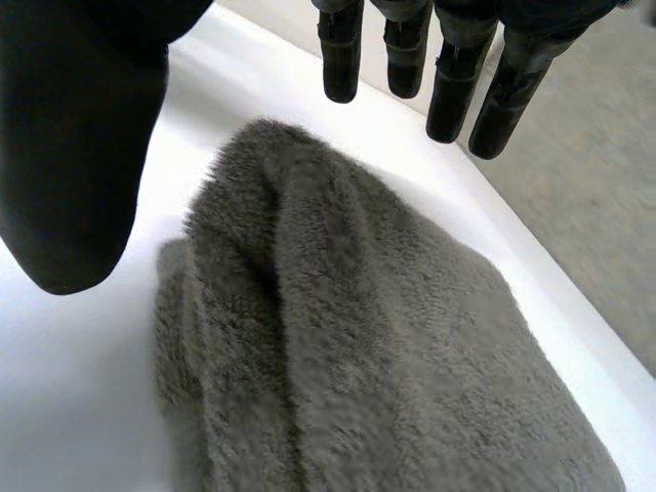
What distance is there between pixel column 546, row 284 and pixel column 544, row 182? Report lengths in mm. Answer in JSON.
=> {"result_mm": 229}
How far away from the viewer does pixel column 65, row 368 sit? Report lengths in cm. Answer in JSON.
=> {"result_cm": 14.6}
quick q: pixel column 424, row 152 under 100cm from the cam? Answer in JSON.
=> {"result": true}
